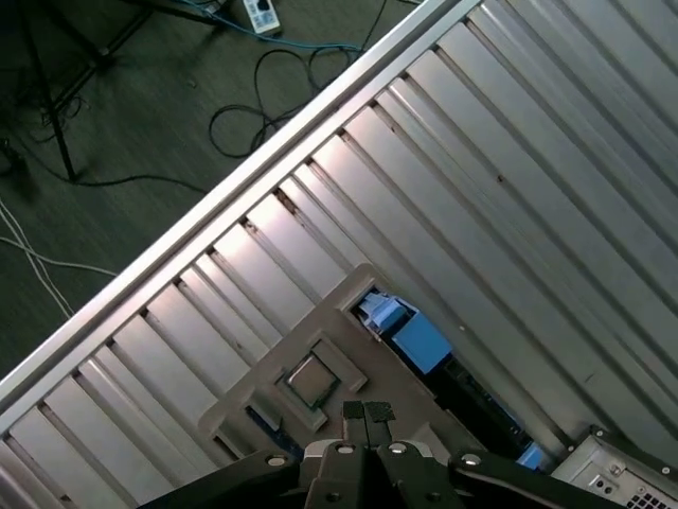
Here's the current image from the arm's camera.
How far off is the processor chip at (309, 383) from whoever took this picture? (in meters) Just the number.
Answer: 0.356
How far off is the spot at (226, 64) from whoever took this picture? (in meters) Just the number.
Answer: 1.223
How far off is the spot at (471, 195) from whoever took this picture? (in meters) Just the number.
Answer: 0.387
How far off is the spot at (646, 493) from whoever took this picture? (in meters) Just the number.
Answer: 0.308
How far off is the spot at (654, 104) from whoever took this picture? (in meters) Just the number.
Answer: 0.395
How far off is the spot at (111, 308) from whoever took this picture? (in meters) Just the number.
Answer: 0.373
